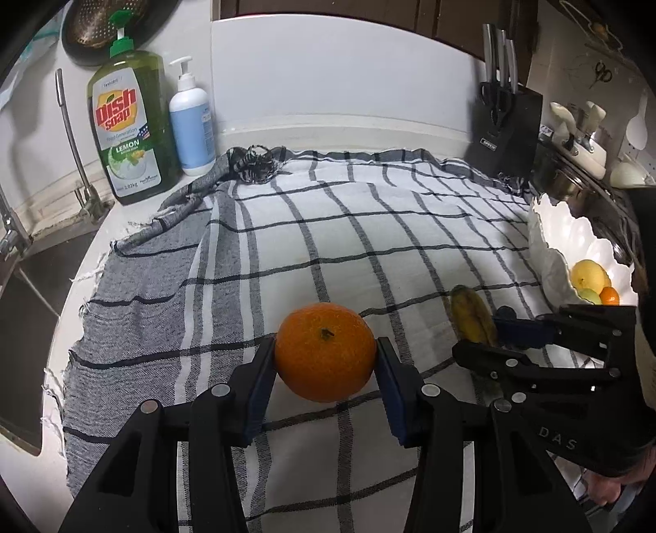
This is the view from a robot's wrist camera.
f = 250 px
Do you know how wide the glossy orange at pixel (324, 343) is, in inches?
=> Approximately 1.7 in
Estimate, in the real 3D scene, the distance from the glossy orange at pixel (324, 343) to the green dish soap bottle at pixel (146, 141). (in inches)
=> Approximately 13.2 in
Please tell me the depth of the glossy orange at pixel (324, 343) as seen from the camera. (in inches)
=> Approximately 3.8 in
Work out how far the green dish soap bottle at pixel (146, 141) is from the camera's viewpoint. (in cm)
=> Approximately 23.0 cm
